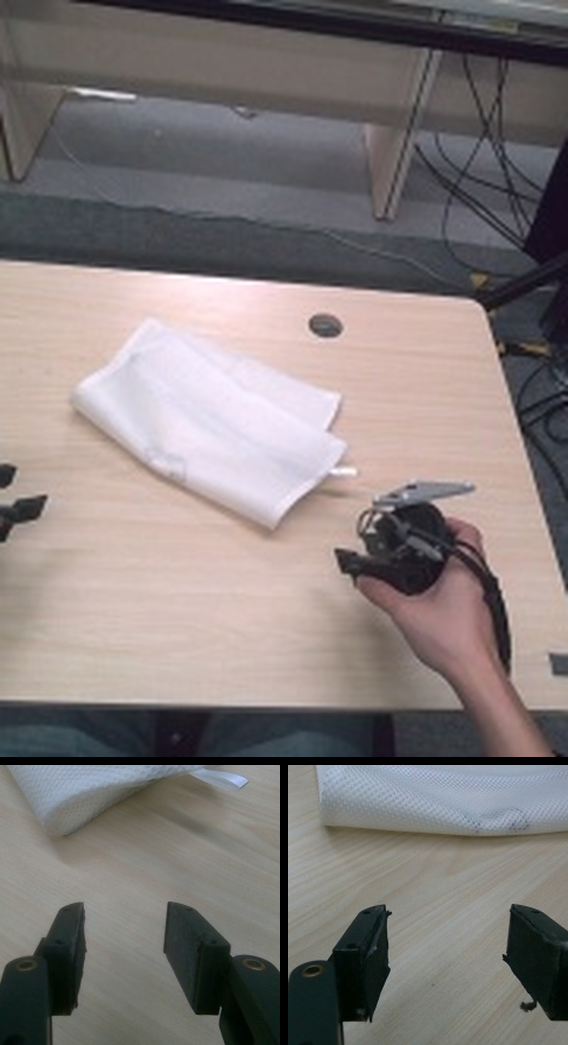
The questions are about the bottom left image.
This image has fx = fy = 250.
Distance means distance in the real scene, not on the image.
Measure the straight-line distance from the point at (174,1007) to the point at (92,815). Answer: Best guess: 12.6 cm.
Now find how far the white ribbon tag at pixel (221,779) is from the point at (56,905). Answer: I get 13.6 cm.
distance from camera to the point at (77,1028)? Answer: The depth is 12.9 cm.
